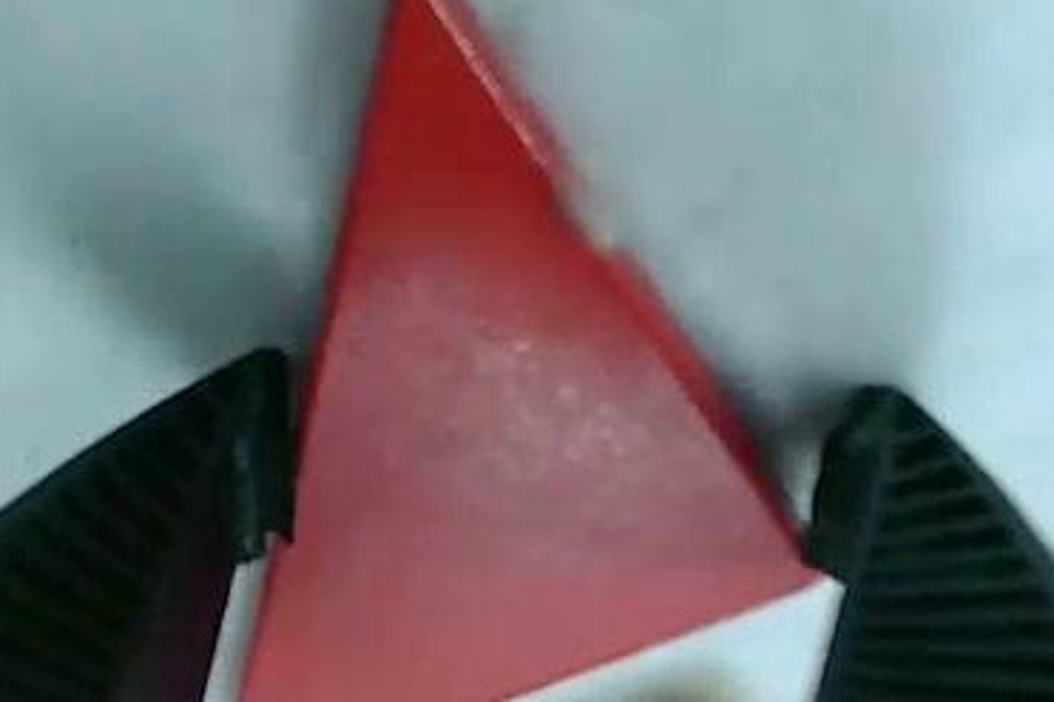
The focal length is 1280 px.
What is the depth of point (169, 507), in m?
0.106
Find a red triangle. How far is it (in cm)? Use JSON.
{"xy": [532, 501], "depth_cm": 12.8}
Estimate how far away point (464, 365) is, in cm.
12.1
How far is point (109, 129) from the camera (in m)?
0.117
